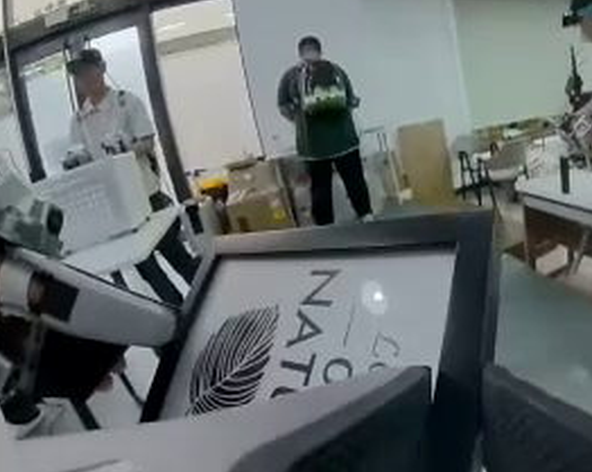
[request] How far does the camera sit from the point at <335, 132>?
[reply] 2589 mm.
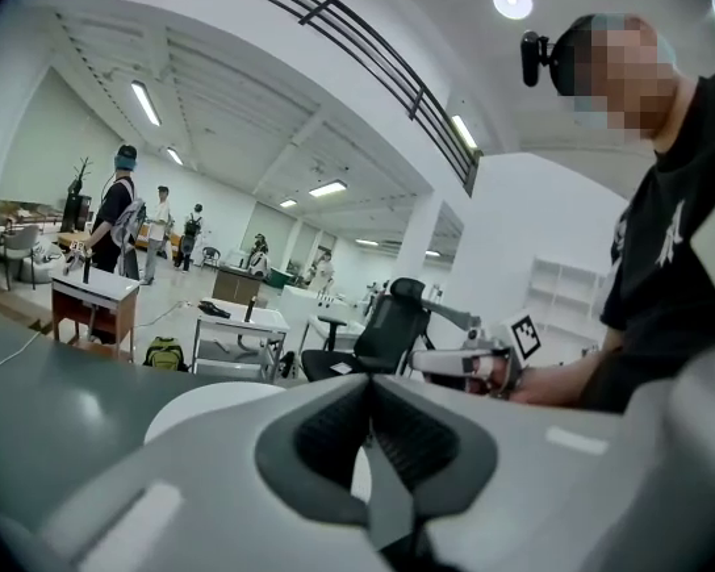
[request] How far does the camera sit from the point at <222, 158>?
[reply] 3346 mm.
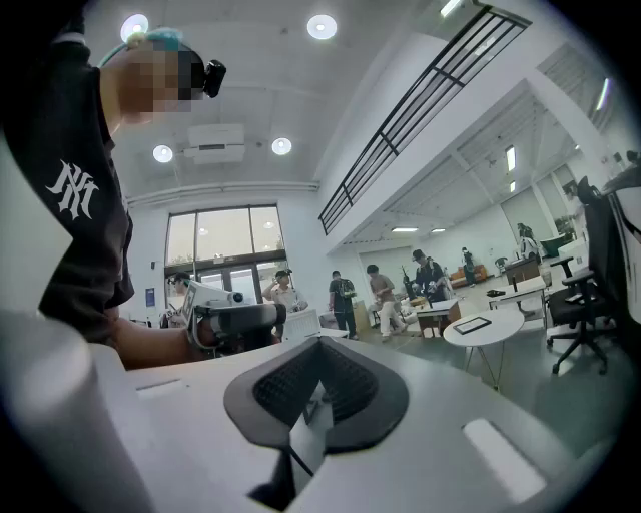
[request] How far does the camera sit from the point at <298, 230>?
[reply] 4573 mm.
